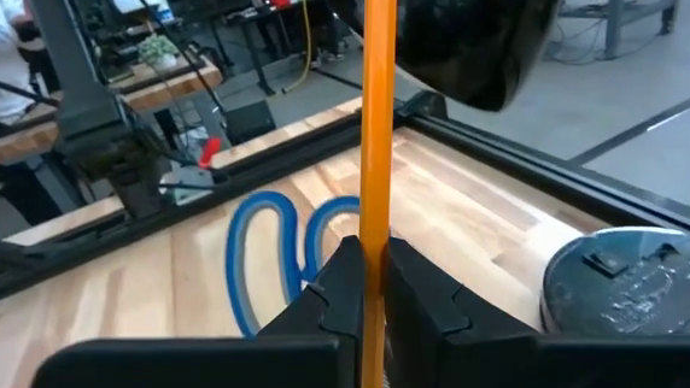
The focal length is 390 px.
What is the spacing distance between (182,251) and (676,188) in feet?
5.97

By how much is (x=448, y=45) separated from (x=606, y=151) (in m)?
2.04

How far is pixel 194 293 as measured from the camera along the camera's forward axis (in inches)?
14.61

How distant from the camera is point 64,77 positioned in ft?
1.38

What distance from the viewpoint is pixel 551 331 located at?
234 mm

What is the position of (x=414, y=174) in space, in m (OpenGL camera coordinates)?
(0.080, 0.023, -0.456)

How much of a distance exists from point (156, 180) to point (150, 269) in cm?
11.6

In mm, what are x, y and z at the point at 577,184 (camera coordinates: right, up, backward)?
(202, 8, -339)

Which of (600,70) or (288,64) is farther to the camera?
(288,64)

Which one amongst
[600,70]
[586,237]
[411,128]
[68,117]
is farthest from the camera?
[600,70]

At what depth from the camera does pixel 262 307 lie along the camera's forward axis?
33.4cm

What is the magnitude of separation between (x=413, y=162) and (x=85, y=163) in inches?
14.64

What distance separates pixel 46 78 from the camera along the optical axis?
58.82 inches

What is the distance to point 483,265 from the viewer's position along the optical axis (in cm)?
31.2

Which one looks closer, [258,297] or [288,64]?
[258,297]

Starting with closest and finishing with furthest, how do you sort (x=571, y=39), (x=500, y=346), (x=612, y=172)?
(x=500, y=346)
(x=612, y=172)
(x=571, y=39)

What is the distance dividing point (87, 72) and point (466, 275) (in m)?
0.45

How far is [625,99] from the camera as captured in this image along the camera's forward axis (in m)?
2.19

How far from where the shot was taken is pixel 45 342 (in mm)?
362

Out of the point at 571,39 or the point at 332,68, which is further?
the point at 332,68

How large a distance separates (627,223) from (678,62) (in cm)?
293.6

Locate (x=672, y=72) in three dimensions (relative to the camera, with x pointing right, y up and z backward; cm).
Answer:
(195.1, 72.1, -231.2)

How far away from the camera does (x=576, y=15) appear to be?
9.518 feet
